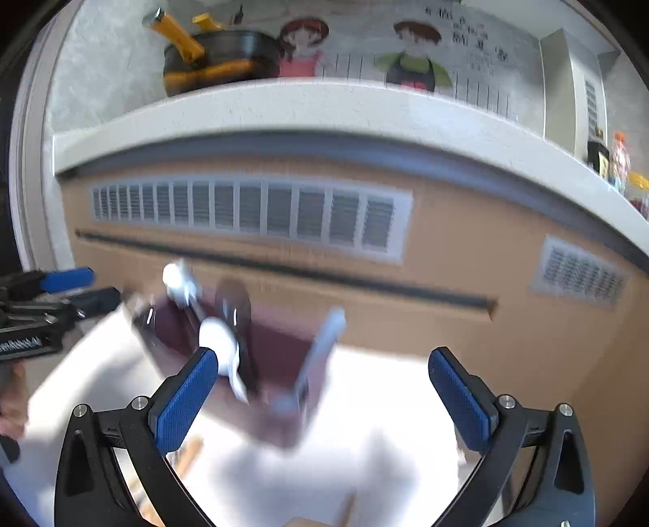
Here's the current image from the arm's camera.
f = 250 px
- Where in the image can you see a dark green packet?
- I don't see a dark green packet.
- Find a white plastic spoon. Give the pixel, then the depth in centimeters.
- 219,345, 19 centimetres
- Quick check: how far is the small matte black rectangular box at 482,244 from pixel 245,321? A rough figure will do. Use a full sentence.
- I can't spot any small matte black rectangular box.
